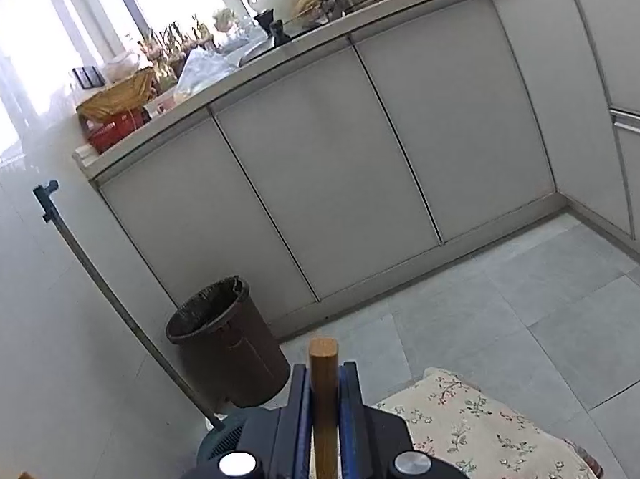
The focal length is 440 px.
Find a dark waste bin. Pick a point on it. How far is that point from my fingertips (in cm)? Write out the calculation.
Where the fingertips would meet: pixel (328, 392), depth ≈ 12.9 cm
Dark waste bin: pixel (235, 357), depth ≈ 109.6 cm
Ahead = object depth - fingertip depth = 109.6 - 12.9 = 96.7 cm
Right of the fingertips ≈ -23.0 cm
Down from the fingertips ≈ 18.6 cm
Total distance = √(ahead² + right² + down²) = √(96.7² + (-23.0)² + 18.6²) = 101.1 cm
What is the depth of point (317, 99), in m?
1.069
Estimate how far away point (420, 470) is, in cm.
7.4
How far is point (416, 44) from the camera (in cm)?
101.1
